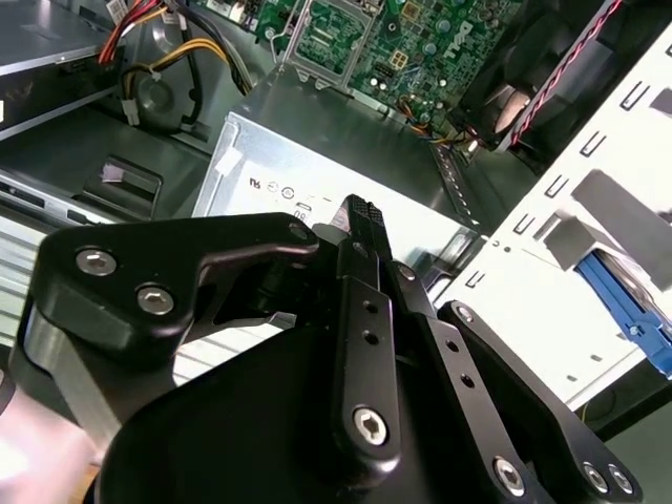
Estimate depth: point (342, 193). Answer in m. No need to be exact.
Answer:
Roughly 0.21 m.
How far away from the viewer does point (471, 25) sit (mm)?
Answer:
Looks like 286 mm.
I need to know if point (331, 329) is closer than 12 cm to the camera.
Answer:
Yes.
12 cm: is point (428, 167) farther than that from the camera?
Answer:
Yes.
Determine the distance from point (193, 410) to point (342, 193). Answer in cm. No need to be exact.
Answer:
Somewhere around 16 cm.
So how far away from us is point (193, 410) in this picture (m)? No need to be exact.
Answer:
Approximately 0.06 m.
